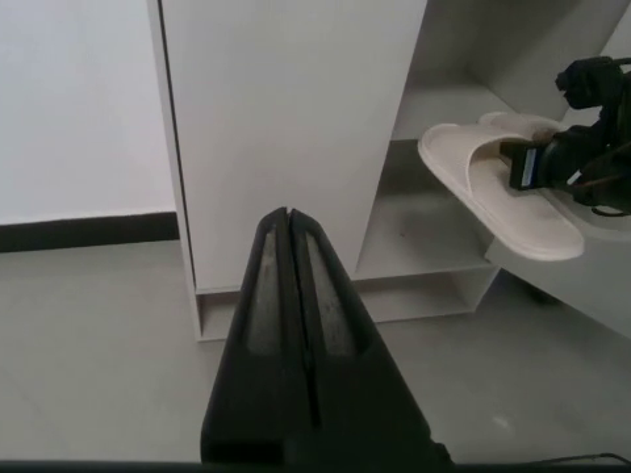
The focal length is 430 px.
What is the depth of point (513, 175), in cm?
31.4
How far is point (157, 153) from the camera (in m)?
0.591
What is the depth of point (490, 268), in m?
0.568
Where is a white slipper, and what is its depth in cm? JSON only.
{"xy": [525, 222], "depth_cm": 30.0}
